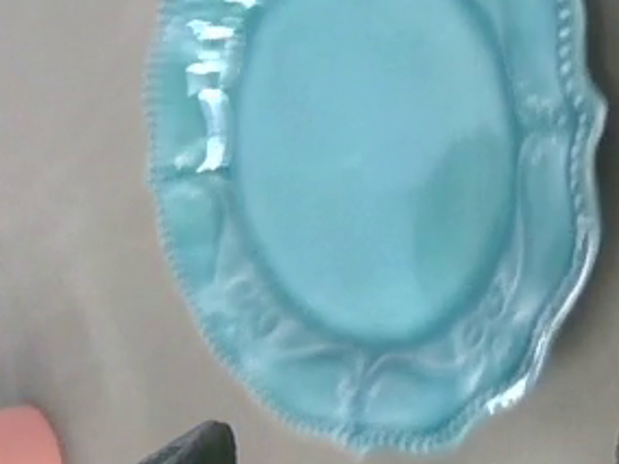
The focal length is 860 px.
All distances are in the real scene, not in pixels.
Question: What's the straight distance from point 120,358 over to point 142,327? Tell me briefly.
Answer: ~31 millimetres

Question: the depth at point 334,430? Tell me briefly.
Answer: Around 298 millimetres.

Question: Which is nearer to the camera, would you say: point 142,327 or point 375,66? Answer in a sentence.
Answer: Point 375,66 is closer to the camera.

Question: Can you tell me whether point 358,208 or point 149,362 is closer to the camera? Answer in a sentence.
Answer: It looks like point 358,208 is nearer.

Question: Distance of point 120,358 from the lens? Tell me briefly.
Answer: Looks like 452 millimetres.

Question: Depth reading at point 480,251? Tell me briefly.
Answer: Looks like 261 millimetres.

